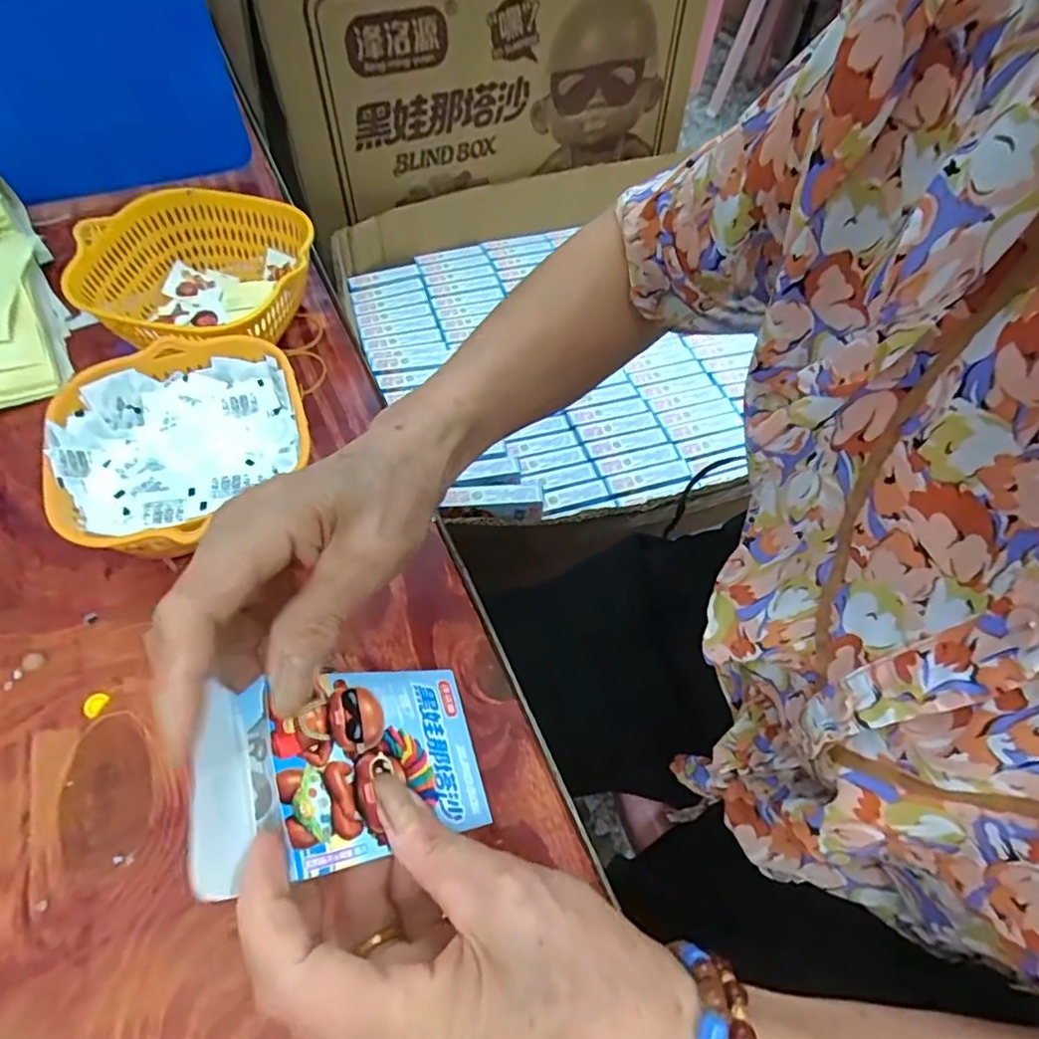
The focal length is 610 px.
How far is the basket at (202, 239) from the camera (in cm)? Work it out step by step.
Endpoints: (62, 271), (308, 271)
True size ~ 18.1 cm
Apparent size = 308 - 62 = 246 px
Distance from the camera = focal length * true size / apparent size = 610 * 18.1 / 246 = 44.9 cm
